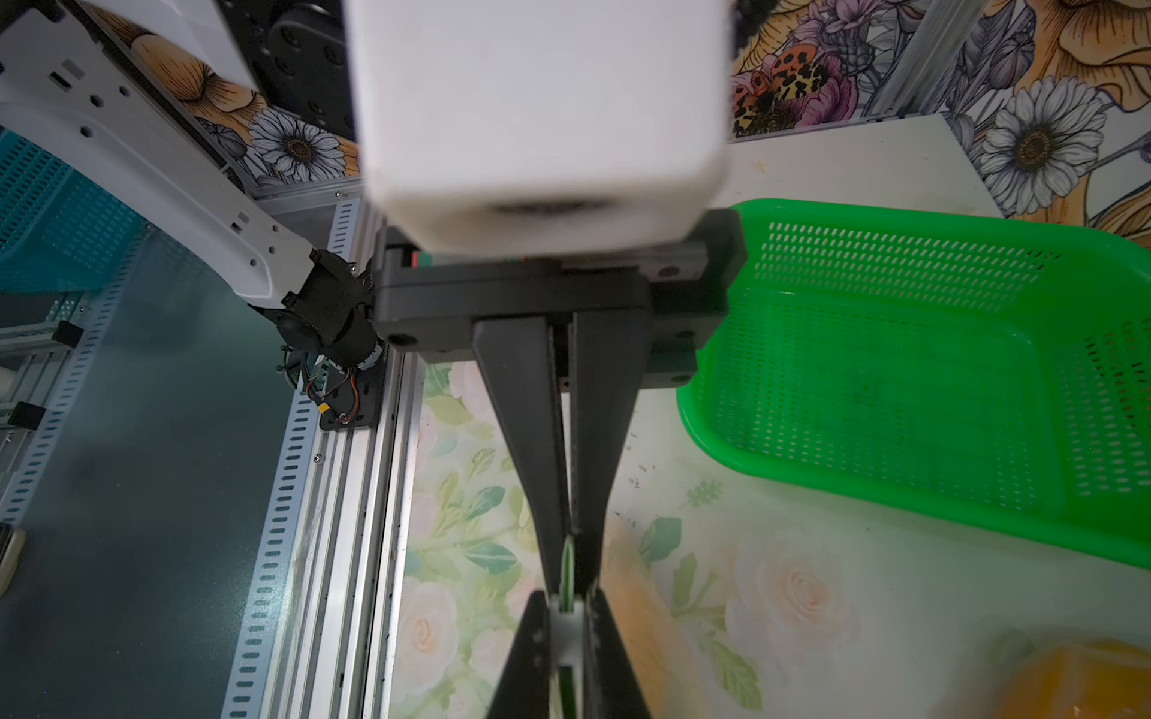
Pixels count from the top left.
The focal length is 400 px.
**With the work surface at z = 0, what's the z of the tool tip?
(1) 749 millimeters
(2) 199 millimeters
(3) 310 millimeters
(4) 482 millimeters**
3

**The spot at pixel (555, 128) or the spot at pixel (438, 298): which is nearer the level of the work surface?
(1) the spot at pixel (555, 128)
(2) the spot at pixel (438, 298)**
2

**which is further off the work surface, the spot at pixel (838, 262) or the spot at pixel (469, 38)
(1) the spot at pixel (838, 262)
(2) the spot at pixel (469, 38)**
2

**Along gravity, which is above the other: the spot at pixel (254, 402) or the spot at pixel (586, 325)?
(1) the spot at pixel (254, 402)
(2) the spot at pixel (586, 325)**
2

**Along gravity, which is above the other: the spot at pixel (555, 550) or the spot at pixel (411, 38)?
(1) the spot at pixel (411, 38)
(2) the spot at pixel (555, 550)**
1

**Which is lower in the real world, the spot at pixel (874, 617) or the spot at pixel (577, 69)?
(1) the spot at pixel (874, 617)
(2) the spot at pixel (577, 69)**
1

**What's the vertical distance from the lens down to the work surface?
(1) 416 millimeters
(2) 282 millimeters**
1

